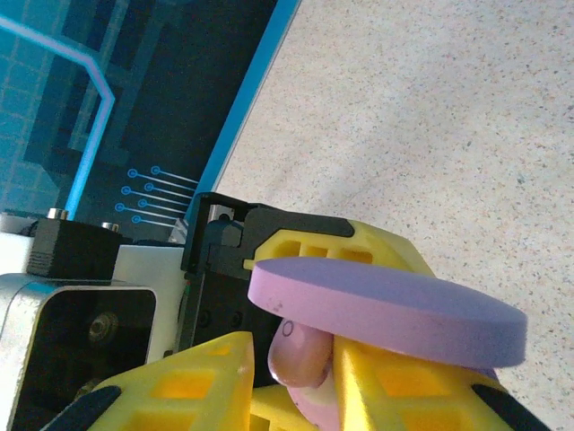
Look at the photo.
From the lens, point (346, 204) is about 460 mm away.
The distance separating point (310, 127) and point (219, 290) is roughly 433 mm.
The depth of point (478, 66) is 371 mm.
